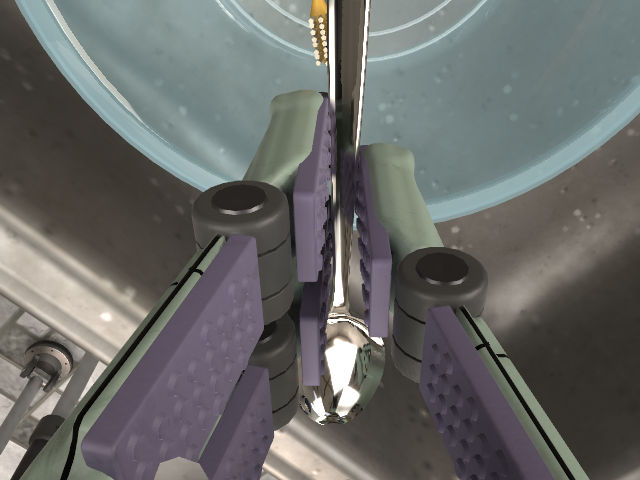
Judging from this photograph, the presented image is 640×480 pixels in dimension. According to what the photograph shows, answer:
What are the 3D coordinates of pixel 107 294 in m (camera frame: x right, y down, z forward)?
(-0.087, 0.022, 0.244)

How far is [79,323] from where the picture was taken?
24.8 centimetres

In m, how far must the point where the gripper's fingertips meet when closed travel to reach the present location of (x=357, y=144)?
0.016

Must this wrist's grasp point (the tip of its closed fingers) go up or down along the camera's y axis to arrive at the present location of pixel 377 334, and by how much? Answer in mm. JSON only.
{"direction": "down", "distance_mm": 24}

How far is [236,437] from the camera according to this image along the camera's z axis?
0.088 m

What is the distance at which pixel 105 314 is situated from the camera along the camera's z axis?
0.807 feet

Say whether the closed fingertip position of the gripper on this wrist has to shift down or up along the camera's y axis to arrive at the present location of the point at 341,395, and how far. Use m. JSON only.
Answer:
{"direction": "down", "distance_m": 0.054}

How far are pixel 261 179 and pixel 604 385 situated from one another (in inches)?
11.96

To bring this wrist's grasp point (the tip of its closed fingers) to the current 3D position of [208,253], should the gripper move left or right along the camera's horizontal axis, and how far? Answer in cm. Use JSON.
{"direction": "left", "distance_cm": 2.0}

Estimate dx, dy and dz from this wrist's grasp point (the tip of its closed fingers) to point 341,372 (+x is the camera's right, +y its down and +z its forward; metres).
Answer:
(0.001, 0.046, 0.048)

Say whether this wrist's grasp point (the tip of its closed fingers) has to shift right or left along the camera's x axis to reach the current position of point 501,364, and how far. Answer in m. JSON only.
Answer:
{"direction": "right", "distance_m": 0.019}

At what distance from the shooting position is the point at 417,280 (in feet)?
0.311

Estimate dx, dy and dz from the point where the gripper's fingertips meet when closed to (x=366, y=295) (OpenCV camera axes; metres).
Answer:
(0.003, 0.016, -0.024)

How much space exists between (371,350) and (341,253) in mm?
41

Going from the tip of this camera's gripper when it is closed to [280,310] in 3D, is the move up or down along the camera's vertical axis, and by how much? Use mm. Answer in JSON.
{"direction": "down", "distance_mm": 18}

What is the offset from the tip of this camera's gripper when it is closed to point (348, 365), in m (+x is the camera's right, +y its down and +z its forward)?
(0.003, 0.044, 0.047)

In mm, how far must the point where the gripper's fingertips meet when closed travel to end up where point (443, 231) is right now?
260

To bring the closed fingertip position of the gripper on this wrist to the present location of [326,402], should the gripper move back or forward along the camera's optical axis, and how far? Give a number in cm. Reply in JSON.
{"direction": "forward", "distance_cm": 5.1}

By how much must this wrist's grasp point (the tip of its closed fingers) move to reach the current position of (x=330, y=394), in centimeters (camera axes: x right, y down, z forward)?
(-0.2, 5.3, 5.0)

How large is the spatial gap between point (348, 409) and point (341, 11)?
0.115 m
